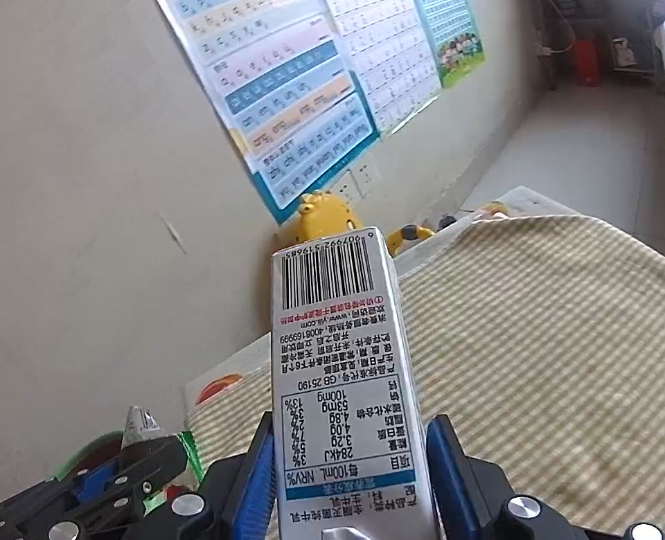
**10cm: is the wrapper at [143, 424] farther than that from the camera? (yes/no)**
Yes

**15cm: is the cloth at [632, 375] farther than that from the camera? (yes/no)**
Yes

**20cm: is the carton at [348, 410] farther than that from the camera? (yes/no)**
No

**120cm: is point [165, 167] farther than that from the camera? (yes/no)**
No

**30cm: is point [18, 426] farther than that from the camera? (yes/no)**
Yes

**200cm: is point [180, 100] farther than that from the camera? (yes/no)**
No

